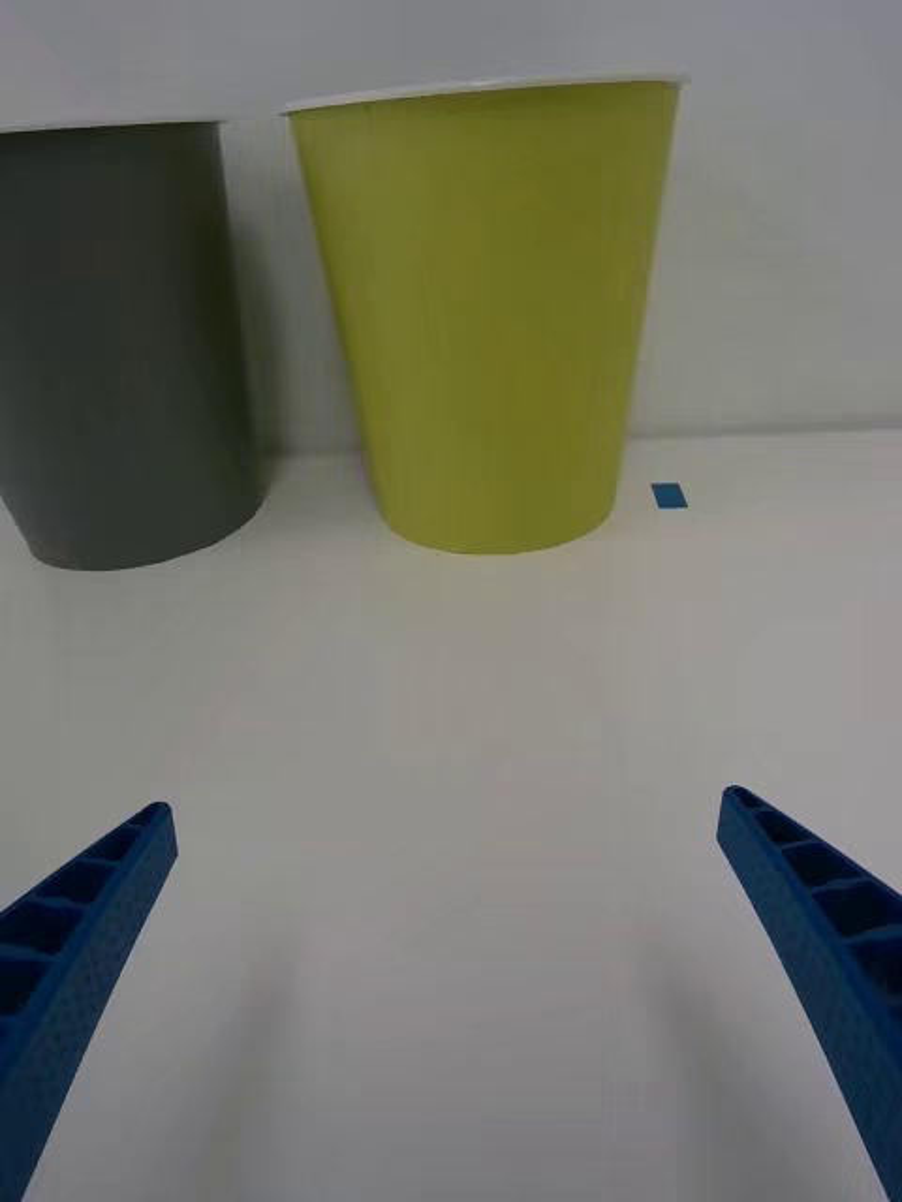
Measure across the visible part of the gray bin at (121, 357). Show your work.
Actual size ≈ 23.1 cm
Opposite edges: (115, 126), (137, 566)
Size in the image = √((137 - 115)² + (566 - 126)²) = 441 px
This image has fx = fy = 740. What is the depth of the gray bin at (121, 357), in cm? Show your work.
Distance from the camera = focal length · actual size / size in the image = 740 · 23.1 / 441 = 38.8 cm
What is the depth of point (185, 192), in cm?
36.9
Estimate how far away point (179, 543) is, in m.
0.455
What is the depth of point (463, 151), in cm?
30.8
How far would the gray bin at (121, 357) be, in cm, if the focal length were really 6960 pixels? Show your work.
Distance from the camera = focal length · actual size / size in the image = 6960 · 23.1 / 441 = 364.6 cm
